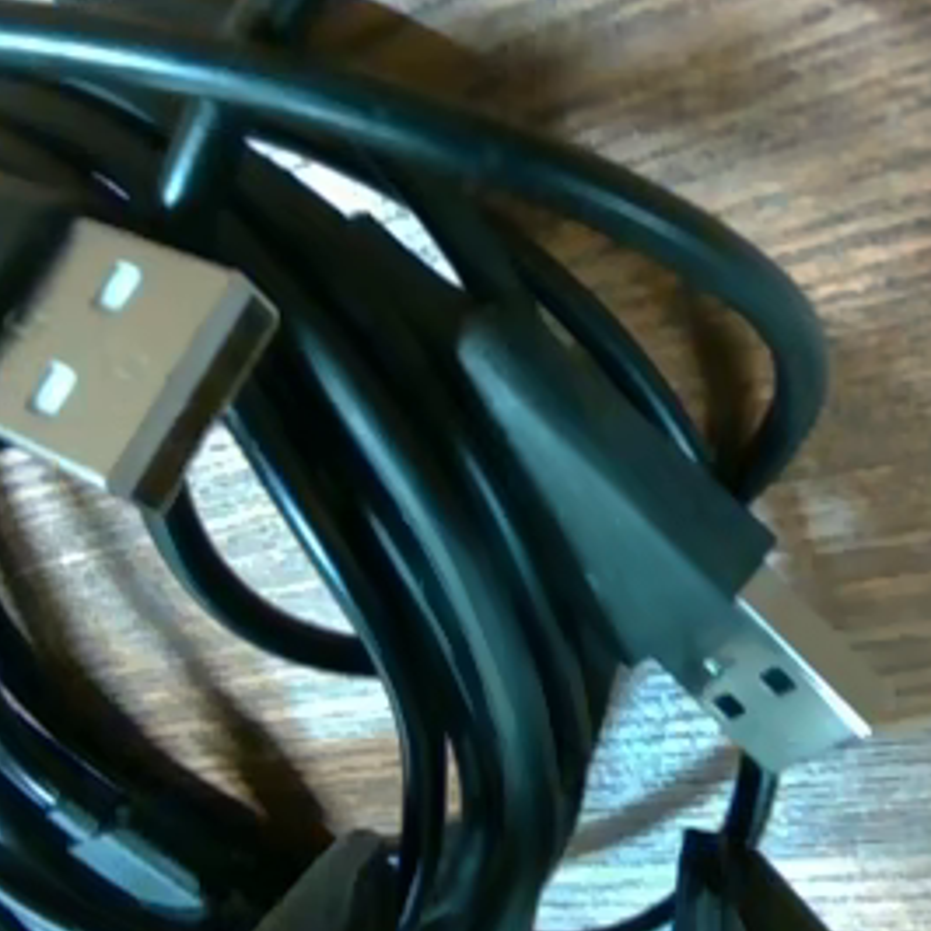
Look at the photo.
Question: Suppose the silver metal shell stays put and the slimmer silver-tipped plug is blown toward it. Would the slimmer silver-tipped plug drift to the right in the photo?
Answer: No

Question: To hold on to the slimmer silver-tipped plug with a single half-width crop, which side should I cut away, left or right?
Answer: Left

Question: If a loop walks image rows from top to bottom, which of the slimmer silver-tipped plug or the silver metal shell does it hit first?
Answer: The silver metal shell

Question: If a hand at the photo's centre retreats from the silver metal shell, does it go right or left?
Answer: Right

